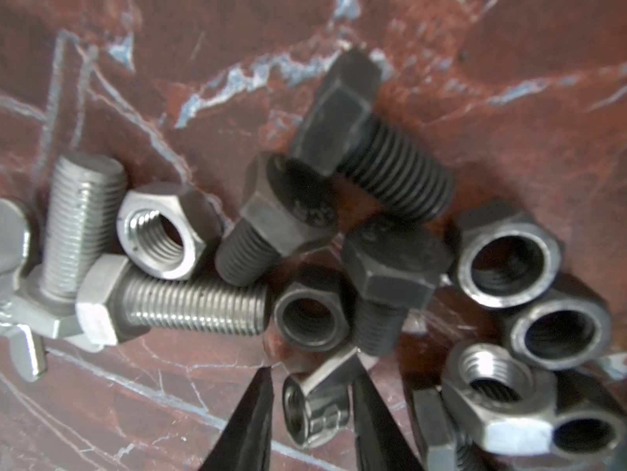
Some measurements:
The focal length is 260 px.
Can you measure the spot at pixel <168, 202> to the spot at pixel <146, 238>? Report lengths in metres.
about 0.018 metres
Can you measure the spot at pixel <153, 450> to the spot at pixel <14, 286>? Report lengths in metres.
about 0.111 metres
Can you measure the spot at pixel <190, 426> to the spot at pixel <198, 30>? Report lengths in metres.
about 0.149 metres
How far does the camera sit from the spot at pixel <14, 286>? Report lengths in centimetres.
about 8.5 centimetres
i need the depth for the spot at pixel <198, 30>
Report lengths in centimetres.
about 6.1 centimetres
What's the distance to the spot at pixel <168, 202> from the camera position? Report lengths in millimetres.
about 67 millimetres
